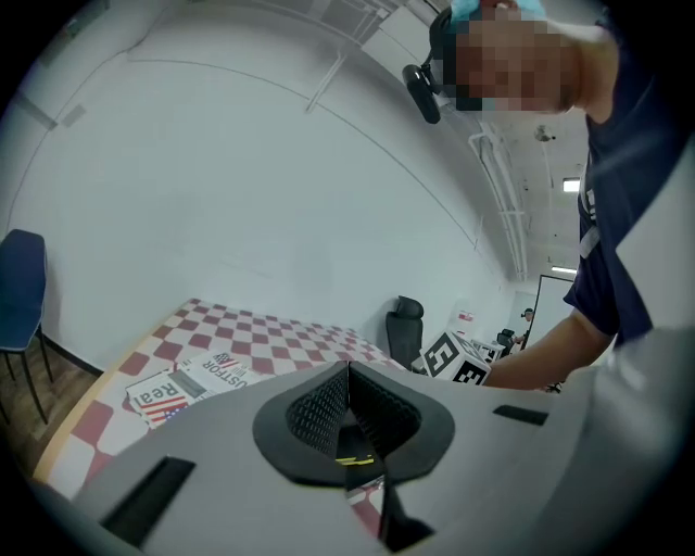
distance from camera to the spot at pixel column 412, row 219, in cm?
about 131.3 cm
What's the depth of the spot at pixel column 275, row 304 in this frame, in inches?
about 34.8 in
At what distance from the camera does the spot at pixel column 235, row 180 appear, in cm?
about 68.4 cm
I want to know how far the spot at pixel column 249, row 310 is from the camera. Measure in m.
about 0.818 m
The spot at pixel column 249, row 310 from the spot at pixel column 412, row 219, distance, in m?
about 1.382 m
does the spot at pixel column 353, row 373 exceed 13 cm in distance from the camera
no
